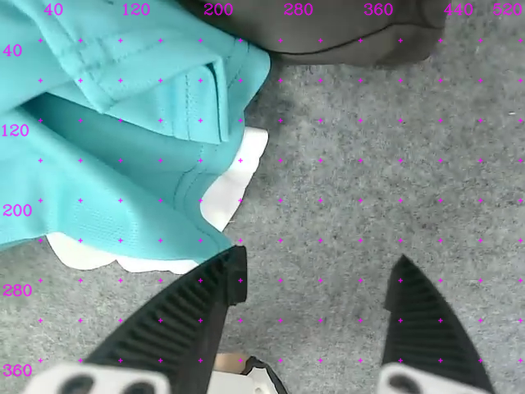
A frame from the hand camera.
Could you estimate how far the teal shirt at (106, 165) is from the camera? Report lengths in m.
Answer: 0.140 metres
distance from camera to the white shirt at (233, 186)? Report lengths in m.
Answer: 0.222 metres
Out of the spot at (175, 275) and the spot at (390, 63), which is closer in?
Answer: The spot at (390, 63)
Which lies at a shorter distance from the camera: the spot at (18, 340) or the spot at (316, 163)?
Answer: The spot at (316, 163)
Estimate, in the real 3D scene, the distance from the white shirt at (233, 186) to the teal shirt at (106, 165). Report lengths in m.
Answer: 0.091 metres
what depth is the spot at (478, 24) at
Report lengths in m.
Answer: 0.196 metres
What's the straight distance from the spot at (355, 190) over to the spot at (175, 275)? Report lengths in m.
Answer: 0.133 metres
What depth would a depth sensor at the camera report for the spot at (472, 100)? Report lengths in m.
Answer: 0.210 metres
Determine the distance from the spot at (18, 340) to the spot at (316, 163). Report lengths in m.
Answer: 0.253 metres
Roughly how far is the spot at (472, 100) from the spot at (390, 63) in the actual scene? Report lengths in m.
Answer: 0.055 metres
